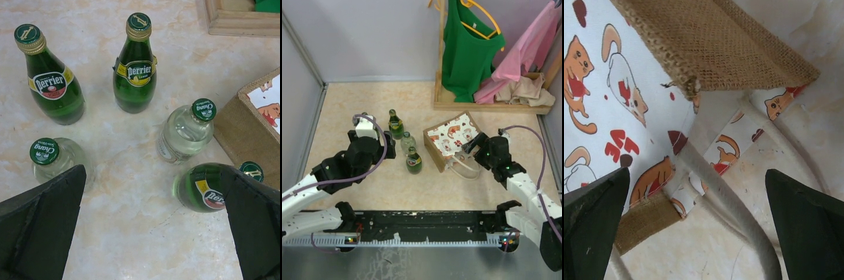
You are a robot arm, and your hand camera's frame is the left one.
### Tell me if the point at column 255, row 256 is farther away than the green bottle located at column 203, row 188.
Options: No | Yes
No

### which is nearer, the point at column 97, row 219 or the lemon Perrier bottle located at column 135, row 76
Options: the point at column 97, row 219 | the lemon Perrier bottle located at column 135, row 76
the lemon Perrier bottle located at column 135, row 76

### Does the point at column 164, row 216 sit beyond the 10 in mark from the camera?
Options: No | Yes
Yes

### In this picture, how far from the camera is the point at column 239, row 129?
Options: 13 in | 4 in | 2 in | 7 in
13 in

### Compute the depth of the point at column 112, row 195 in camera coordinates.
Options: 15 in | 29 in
15 in

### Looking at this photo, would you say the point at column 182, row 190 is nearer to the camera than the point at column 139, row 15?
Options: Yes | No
No

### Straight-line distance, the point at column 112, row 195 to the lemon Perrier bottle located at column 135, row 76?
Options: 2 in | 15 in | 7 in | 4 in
7 in

